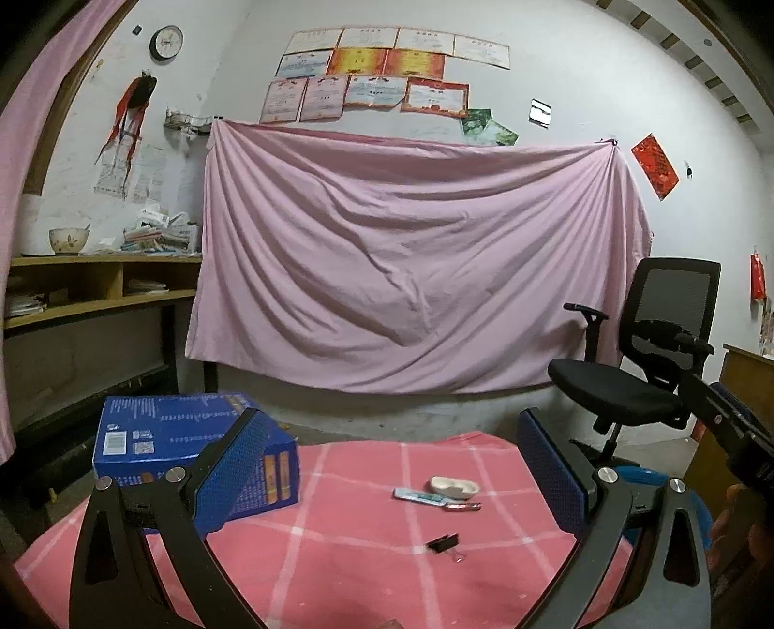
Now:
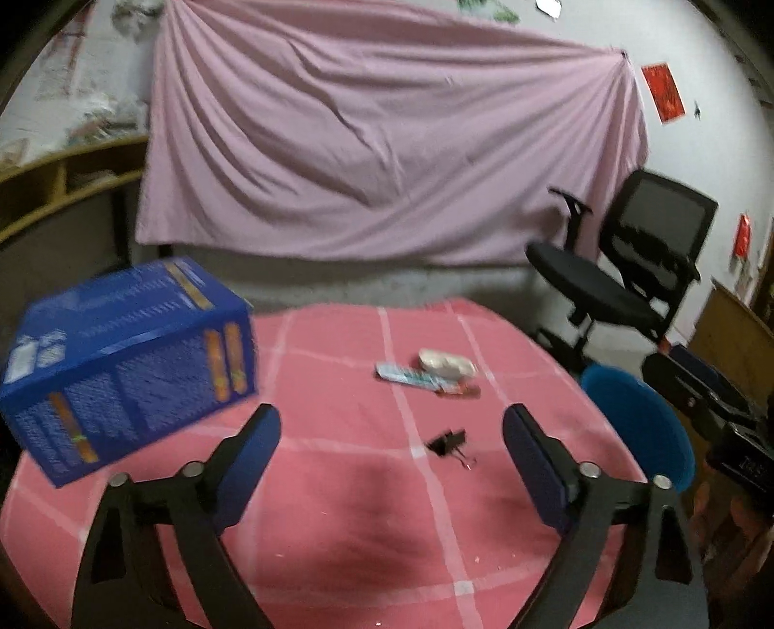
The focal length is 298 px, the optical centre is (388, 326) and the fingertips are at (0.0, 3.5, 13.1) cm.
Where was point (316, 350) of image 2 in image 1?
[346, 475]
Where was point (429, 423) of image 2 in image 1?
[431, 530]
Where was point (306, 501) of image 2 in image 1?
[325, 574]
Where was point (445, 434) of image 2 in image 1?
[442, 536]
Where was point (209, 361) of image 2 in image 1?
[265, 476]
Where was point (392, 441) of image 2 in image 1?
[398, 541]
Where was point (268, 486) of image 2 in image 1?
[298, 562]
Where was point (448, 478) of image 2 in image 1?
[440, 567]
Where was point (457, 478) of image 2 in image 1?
[447, 568]
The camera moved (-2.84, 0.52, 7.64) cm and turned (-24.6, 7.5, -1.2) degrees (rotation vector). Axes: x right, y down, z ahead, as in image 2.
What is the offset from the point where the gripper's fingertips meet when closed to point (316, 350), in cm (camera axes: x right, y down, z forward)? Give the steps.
Same point in image 1: (346, 475)
Lens distortion: too large to triangulate
Estimated depth ≈ 26.4 cm
Right of the camera = (x - centre x) * depth / focal length = (316 - 388) * 26.4 / 298 = -6.4 cm
Down from the camera = (y - centre y) * depth / focal length = (350 - 326) * 26.4 / 298 = 2.1 cm
Offset = (right, down, depth) - fingertips = (-6.4, 2.1, 26.4) - (0.0, 3.5, 13.1) = (-6.4, -1.4, 13.3) cm
Between the fingers? no
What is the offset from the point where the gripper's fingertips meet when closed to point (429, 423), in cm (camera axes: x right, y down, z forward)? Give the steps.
Same point in image 1: (431, 530)
Lens distortion: too large to triangulate
Estimated depth ≈ 21.5 cm
Right of the camera ≈ 3.1 cm
Down from the camera ≈ 7.3 cm
Offset = (right, down, depth) - fingertips = (3.1, 7.3, 21.5) - (0.0, 3.5, 13.1) = (3.1, 3.8, 8.4) cm
Between the fingers? no
